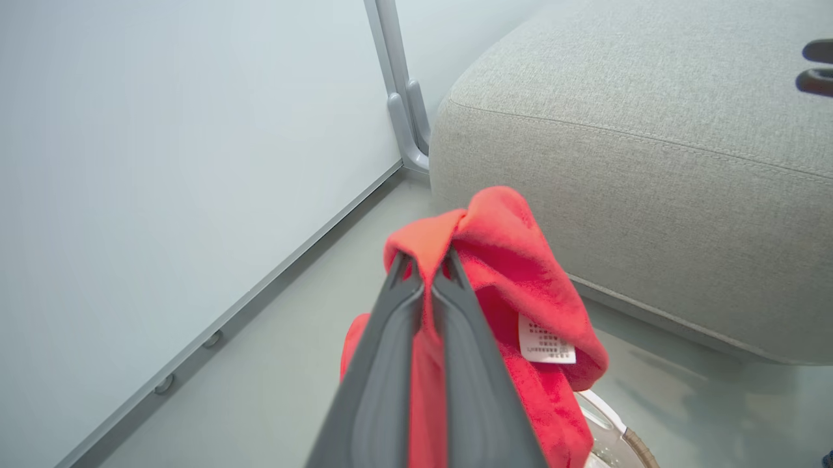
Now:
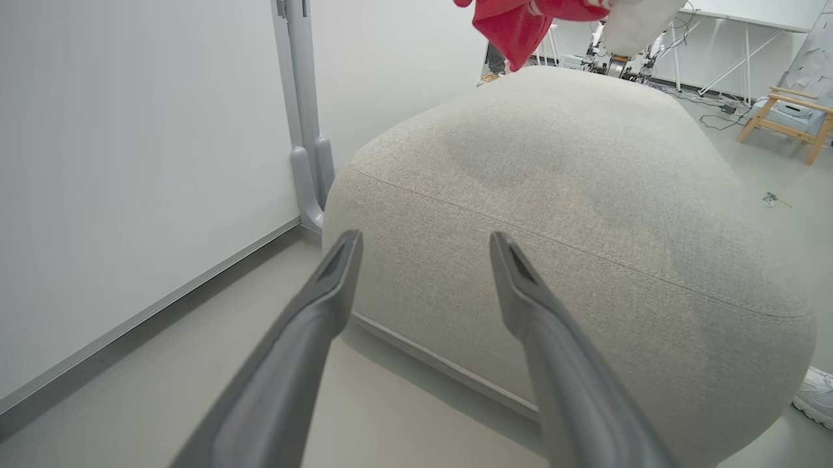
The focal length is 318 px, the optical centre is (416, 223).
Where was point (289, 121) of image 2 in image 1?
[381, 70]
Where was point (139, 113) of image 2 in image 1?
[271, 87]
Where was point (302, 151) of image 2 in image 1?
[396, 97]
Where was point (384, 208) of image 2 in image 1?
[487, 135]
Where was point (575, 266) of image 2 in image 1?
[688, 163]
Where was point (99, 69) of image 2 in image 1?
[237, 55]
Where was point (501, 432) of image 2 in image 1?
[611, 333]
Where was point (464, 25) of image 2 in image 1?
out of view
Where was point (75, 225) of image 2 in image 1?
[245, 185]
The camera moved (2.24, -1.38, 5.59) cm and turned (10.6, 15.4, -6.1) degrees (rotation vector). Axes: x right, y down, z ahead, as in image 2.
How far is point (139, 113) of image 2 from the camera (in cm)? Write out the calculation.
In image 1: (271, 87)
Lens distortion: too large to triangulate
Depth by eye ≈ 39.4 cm
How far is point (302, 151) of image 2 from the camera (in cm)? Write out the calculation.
In image 1: (396, 97)
Lens distortion: small
With the camera's turn undone = (396, 97) rotated by (-10.6, -15.4, 6.1) degrees = (321, 151)
Shift in x = 321 − 302 = 19 px
Pixels from centre = 321 − 416 = -95 px
Depth = (focal length × move right − pixels from centre × move ahead) ÷ shift = (318 × 2.24 − (-95) × 5.59) ÷ 19 = (712.32 − (-531.05)) ÷ 19 = 1243.37 ÷ 19 = 65.4 cm
